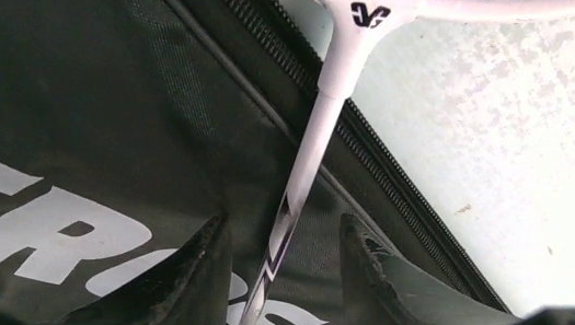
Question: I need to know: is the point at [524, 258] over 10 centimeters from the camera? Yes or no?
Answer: yes

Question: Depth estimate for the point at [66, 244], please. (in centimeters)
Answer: roughly 16.1 centimeters

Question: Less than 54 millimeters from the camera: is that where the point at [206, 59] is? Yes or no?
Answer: no

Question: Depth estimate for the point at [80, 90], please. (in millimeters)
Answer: roughly 119 millimeters

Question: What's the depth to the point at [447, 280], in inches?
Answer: roughly 7.2 inches

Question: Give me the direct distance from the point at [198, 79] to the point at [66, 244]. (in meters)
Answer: roughly 0.084 meters

